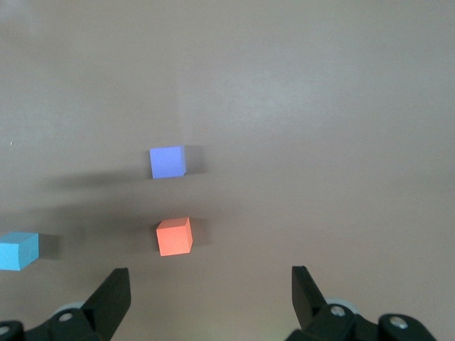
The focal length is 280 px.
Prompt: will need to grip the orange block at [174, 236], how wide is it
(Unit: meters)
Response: It measures about 0.069 m.

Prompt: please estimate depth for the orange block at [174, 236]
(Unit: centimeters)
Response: Somewhere near 57.6 cm.

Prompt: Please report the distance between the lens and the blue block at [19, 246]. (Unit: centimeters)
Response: The depth is 57.3 cm.

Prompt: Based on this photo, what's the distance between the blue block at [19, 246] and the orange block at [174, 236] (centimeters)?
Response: ~32.7 cm

